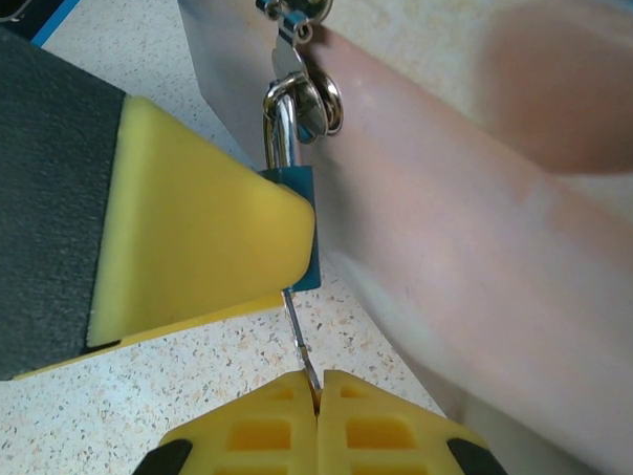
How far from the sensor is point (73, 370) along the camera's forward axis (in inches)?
10.02

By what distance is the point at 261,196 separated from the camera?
0.069 meters

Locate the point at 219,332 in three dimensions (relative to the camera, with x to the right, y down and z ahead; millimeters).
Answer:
(-53, 52, 222)

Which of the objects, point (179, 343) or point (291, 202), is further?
point (179, 343)

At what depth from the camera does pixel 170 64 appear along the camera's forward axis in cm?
36.6

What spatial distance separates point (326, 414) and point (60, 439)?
0.241 m

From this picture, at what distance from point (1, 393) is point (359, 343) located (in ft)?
0.840

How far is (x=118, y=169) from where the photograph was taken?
0.055 meters

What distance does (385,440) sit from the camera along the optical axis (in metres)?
0.072

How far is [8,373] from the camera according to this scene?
0.049 meters

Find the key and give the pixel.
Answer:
[299, 346]

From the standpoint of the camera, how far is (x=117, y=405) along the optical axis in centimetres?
22.9

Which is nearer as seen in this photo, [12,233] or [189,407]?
[12,233]

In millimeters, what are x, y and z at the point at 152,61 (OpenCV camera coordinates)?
(-154, -166, 383)

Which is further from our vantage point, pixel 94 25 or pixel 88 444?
pixel 94 25

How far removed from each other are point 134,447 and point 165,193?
0.686 feet

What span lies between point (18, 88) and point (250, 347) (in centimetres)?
17.5

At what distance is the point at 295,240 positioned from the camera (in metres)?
0.075
